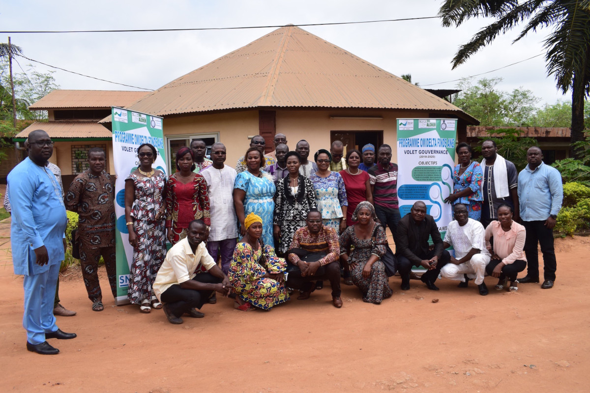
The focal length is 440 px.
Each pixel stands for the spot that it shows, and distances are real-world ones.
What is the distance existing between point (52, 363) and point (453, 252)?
15.9ft

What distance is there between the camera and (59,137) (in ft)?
57.0

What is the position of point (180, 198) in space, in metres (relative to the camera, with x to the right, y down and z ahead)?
(-1.30, 0.02, 5.05)

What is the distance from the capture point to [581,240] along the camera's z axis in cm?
853

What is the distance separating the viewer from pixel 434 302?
5238mm

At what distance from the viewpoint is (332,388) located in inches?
124

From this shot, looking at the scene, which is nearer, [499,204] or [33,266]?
[33,266]

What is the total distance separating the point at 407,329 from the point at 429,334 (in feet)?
0.79

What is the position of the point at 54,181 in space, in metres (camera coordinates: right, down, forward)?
(-2.20, -0.14, 4.07)

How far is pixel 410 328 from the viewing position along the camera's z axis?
4.36 metres

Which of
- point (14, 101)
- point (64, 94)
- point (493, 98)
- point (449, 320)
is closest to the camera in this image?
point (449, 320)

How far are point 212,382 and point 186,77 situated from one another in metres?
11.2

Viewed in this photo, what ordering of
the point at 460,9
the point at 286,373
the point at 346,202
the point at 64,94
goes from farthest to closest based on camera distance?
the point at 64,94, the point at 460,9, the point at 346,202, the point at 286,373

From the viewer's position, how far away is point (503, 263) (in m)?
5.48

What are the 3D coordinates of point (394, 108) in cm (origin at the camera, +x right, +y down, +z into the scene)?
(235, -208, 1050)

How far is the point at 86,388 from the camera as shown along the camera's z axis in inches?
126

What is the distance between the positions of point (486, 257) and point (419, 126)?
6.70 ft

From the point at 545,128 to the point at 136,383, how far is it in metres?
15.7

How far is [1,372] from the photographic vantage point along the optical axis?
351 cm

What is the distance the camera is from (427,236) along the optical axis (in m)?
5.78

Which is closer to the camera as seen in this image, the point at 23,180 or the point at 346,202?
the point at 23,180

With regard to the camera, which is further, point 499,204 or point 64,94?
point 64,94

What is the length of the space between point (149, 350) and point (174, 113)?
7.69 m
